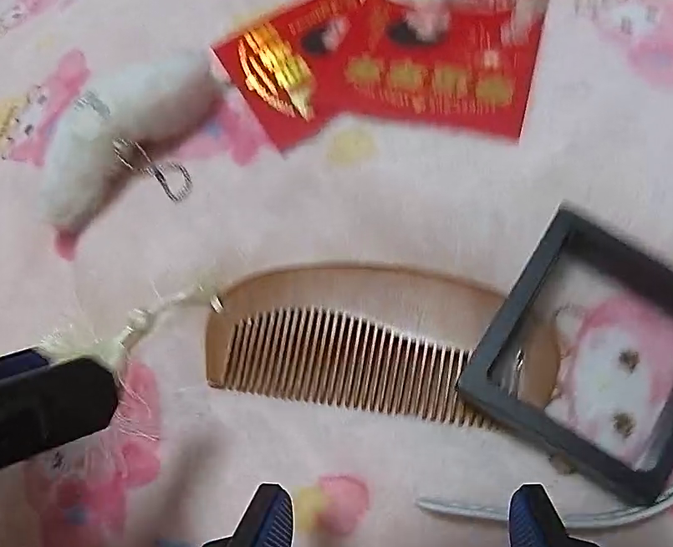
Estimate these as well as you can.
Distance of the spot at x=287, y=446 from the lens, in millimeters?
About 158 millimeters from the camera.

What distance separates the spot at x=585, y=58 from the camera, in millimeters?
It's 203 millimeters away.

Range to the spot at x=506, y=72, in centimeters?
Estimated at 20.4 centimeters.

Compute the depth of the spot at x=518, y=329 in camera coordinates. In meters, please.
Approximately 0.154 meters.

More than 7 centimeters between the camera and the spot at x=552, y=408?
yep

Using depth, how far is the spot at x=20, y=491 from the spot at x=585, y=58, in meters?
Somewhere around 0.312 meters.

